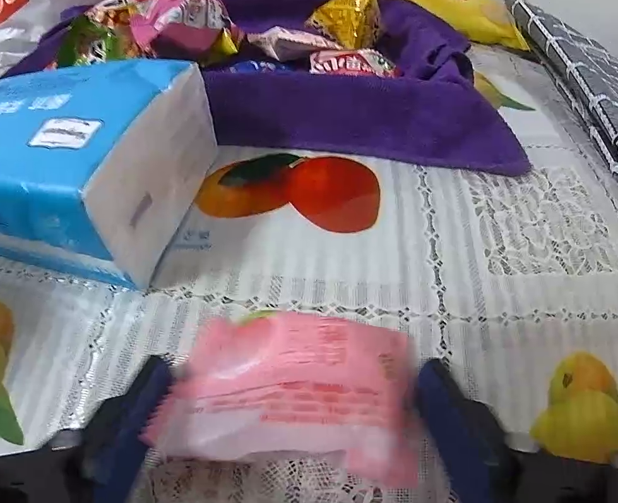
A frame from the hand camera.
At what distance from the camera does the pink snack packet located at [293, 388] appear?
A) 0.05 metres
B) 0.02 metres
C) 0.10 metres
C)
How far off is the spot at [183, 68] from whoever took this picture?
A) 0.14 metres
B) 0.10 metres
C) 0.20 metres
A)
Could you estimate how far the purple towel located at [350, 110] is from the camera?
A) 0.18 metres
B) 0.13 metres
A)
What's the distance to the spot at [569, 301] from the camera position?
A) 0.05 metres
B) 0.08 metres
C) 0.14 metres
C)
Less than 0.24 metres from the camera: is that where the spot at [336, 90] is?
A) Yes
B) No
A)
Report the point-to-point distance between the pink snack packet located at [293, 388] and the purple towel located at [350, 110].
A) 0.22 metres
B) 0.05 metres
C) 0.08 metres
D) 0.14 metres
D)
Does the spot at [319, 138] appear deeper in the image than the spot at [227, 455]?
A) No
B) Yes
B)
